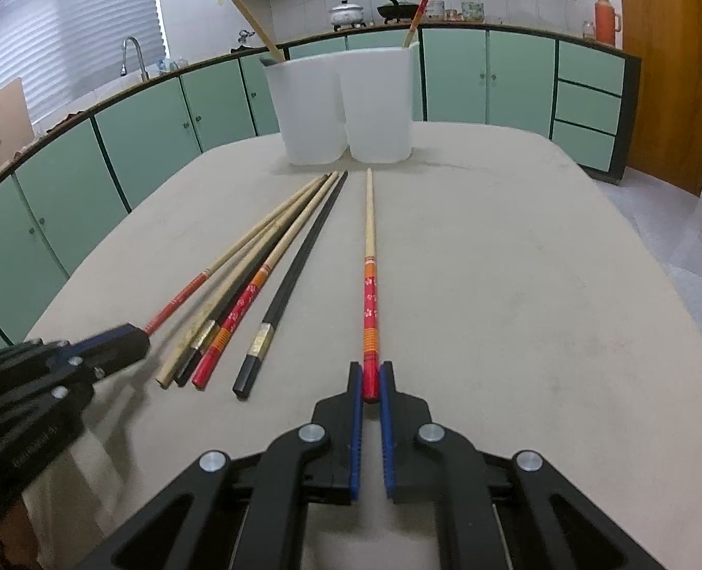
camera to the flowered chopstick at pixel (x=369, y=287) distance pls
Approximately 16.4 cm.
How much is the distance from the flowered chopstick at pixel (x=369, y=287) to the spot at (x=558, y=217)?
Approximately 16.6 cm.
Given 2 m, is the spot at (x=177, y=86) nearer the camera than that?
Yep.
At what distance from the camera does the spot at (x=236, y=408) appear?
Approximately 12.9 cm.
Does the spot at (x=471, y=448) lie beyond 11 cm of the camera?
Nope.
